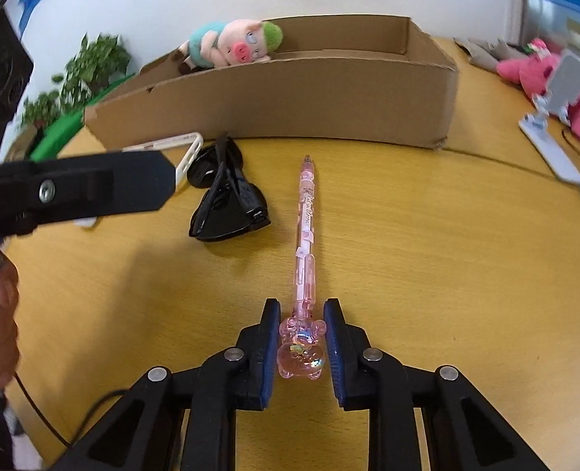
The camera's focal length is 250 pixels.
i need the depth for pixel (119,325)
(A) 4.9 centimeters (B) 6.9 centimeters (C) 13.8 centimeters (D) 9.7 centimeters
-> (C)
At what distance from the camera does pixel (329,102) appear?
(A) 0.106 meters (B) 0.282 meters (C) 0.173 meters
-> (C)
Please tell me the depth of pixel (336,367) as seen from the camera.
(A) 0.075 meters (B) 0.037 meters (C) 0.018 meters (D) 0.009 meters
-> (A)
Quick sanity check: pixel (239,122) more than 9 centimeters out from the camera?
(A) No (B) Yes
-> (B)
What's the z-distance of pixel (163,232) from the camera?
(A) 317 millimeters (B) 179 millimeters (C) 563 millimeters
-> (B)
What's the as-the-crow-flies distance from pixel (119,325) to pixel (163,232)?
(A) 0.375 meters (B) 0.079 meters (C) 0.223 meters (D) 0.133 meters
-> (B)
